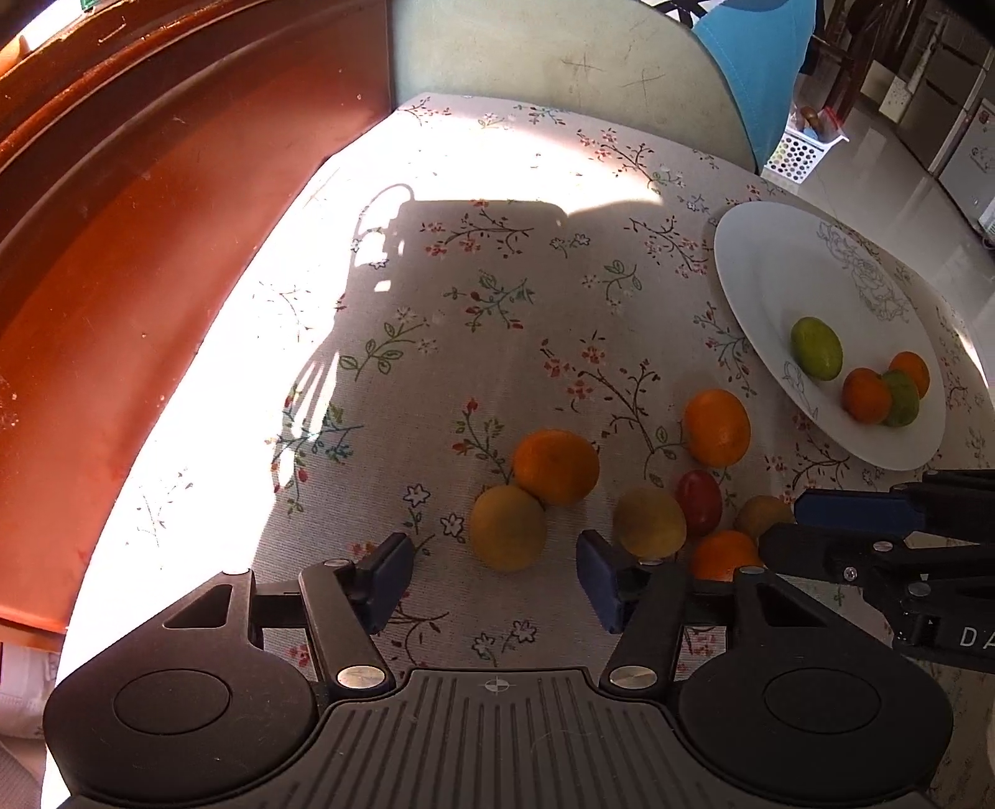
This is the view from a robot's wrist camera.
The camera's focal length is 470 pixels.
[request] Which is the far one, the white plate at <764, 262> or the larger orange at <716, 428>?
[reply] The more distant is the white plate.
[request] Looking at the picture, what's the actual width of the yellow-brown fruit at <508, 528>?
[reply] I'd estimate 2.8 cm.
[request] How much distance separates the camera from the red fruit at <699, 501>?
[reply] Estimated at 16.9 cm.
